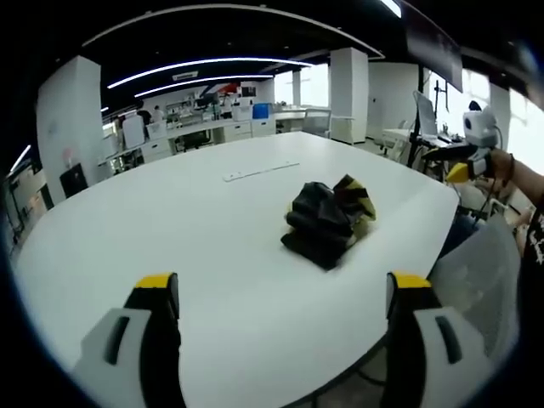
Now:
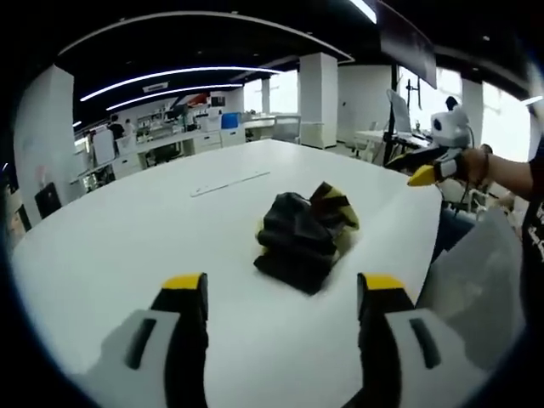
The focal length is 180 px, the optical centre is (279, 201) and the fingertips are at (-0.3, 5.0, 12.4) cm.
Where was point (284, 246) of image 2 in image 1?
[308, 227]
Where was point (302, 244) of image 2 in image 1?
[324, 227]
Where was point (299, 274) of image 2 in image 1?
[319, 252]
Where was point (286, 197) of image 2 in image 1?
[313, 186]
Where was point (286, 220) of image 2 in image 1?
[312, 206]
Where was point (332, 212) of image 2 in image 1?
[352, 201]
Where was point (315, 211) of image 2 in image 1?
[338, 199]
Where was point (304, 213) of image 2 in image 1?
[328, 201]
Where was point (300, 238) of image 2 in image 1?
[323, 221]
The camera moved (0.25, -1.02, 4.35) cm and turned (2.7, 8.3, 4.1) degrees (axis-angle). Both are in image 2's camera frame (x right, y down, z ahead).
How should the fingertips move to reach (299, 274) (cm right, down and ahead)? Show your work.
Match in image 1: (319, 252)
Lens distortion: too large to triangulate
Depth ≈ 24.5 cm
Right of the camera ≈ 2.9 cm
Down from the camera ≈ 10.6 cm
From the fingertips = (right, down, depth) − fingertips = (2.9, 10.6, 24.5) − (-0.3, 5.0, 12.4) = (3.2, 5.6, 12.1) cm
Between the fingers? no
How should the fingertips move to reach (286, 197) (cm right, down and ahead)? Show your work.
Match in image 1: (313, 186)
Lens distortion: small
Corrected for the turn = (313, 186) rotated by (-2.7, -8.3, -4.1) degrees = (286, 193)
Disparity in y = 193 − 197 = -4 px, too small to triangulate
Depth ≈ 32.9 cm
Right of the camera ≈ 1.1 cm
Down from the camera ≈ -0.8 cm
From the fingertips = (right, down, depth) − fingertips = (1.1, -0.8, 32.9) − (-0.3, 5.0, 12.4) = (1.4, -5.8, 20.5) cm
Between the fingers? no
